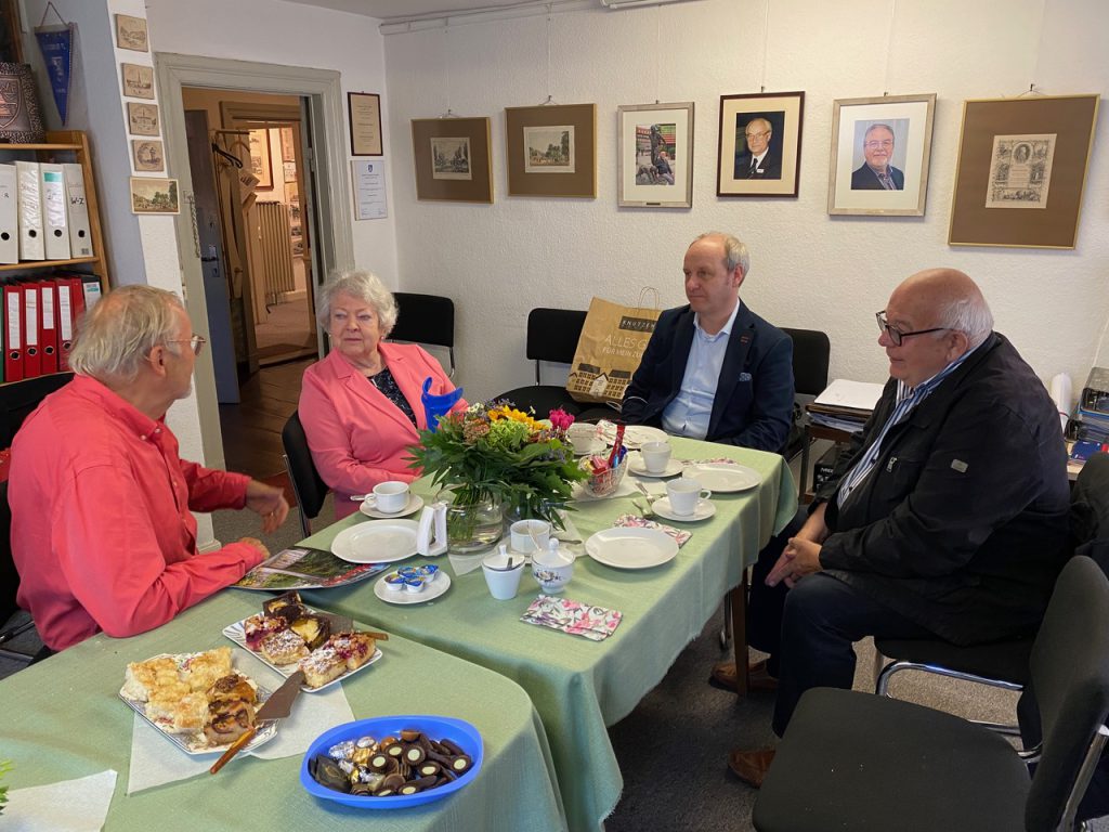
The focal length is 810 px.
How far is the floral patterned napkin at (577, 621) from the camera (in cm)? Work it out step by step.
Endpoints: (528, 605), (618, 628)
Physical size ≈ 16.4 cm
Size in the image = √((618 - 528)² + (628 - 605)²) = 93 px
Depth = focal length × physical size / size in the image = 810 × 16.4 / 93 = 142.8 cm
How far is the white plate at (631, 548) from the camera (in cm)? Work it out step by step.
Endpoints: (584, 548), (679, 548)
Physical size ≈ 19.9 cm
Size in the image = 679 - 584 = 95 px
Depth = focal length × physical size / size in the image = 810 × 19.9 / 95 = 169.7 cm
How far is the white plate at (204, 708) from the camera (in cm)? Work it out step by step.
Endpoints: (128, 663), (224, 751)
Physical size ≈ 17.9 cm
Size in the image = √((224 - 128)² + (751 - 663)²) = 130 px
Depth = focal length × physical size / size in the image = 810 × 17.9 / 130 = 111.5 cm
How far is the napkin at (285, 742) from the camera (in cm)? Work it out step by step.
Endpoints: (131, 749), (353, 718)
Physical size ≈ 31.1 cm
Size in the image = √((353 - 131)² + (749 - 718)²) = 224 px
Depth = focal length × physical size / size in the image = 810 × 31.1 / 224 = 112.5 cm
